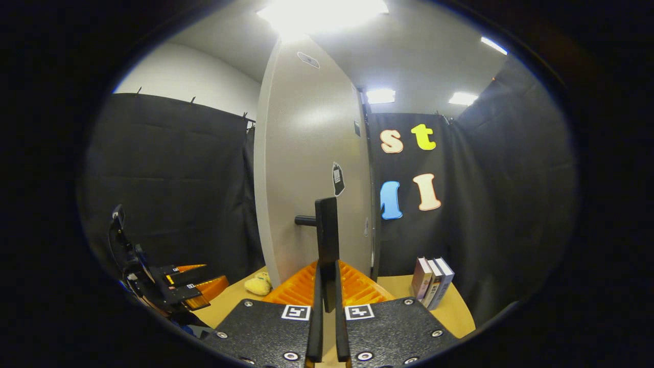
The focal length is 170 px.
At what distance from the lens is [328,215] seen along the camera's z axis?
0.474ft

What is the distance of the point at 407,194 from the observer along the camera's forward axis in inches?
41.26

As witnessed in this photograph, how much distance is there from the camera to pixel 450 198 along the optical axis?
91.8 centimetres

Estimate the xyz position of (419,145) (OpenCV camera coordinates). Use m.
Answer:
(0.713, -0.373, 1.102)

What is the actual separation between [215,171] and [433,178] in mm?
1525

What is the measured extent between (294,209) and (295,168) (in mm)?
44

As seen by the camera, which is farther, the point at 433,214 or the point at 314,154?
the point at 433,214

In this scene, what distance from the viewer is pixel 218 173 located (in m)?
0.935

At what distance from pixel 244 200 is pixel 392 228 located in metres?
1.087

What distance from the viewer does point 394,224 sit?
40.59 inches

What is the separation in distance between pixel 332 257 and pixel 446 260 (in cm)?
118.0

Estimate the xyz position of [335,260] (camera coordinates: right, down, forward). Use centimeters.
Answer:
(0.7, 8.3, 14.9)

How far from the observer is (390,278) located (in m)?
0.687

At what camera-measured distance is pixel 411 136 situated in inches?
44.81

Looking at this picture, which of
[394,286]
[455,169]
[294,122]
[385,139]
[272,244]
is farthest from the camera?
[385,139]

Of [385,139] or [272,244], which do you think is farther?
[385,139]

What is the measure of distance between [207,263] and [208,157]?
844 millimetres

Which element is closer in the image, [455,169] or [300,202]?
[300,202]

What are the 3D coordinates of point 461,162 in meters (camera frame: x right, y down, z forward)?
(0.944, -0.206, 0.857)

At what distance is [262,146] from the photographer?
0.121 meters

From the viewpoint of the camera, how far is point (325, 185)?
0.652 ft

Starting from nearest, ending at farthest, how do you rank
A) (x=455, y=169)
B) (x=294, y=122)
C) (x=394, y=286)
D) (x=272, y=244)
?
(x=272, y=244), (x=294, y=122), (x=394, y=286), (x=455, y=169)

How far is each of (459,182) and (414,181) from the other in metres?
0.347
